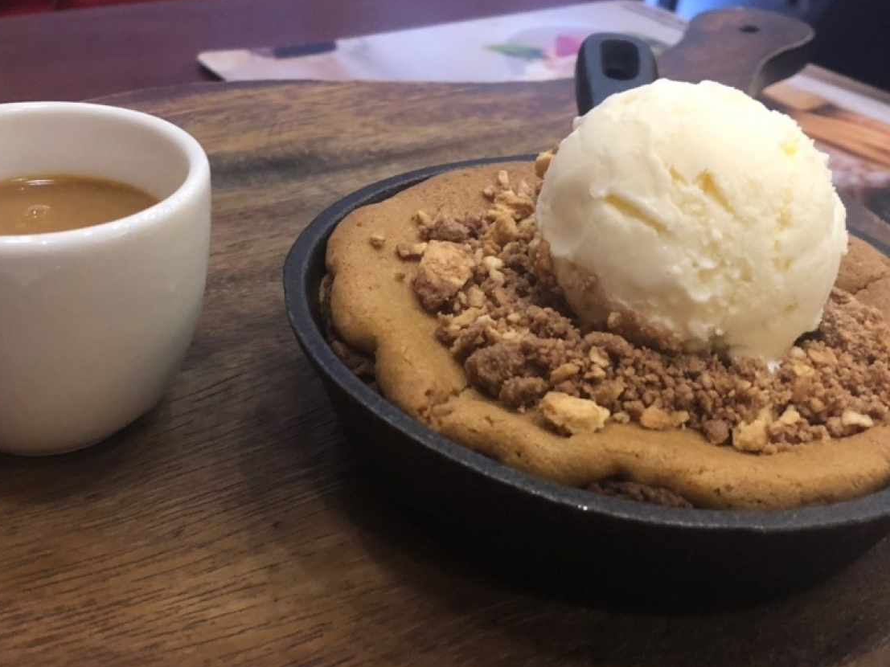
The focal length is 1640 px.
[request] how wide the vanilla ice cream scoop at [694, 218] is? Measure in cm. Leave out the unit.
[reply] 5.6
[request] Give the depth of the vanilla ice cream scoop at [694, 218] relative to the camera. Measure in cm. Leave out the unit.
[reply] 30.1
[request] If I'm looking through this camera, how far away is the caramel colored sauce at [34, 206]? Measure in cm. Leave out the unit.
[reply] 32.3
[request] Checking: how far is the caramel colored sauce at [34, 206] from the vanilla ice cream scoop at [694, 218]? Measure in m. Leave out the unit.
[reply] 0.128
